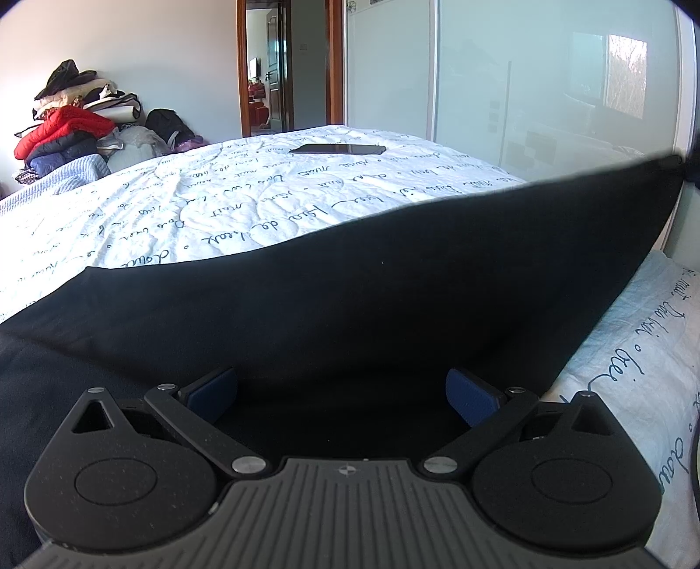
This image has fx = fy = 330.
The depth of the spot at pixel x=76, y=282 is 18 cm.
The depth of the wood-framed doorway at x=284, y=65 is 354 cm.
The depth of the black pants at x=350, y=298 is 15 cm.
The depth of the spot at pixel x=502, y=142 is 71 cm.
The depth of the spot at pixel x=106, y=408 is 7 cm.
The depth of the spot at pixel x=253, y=192 is 35 cm.
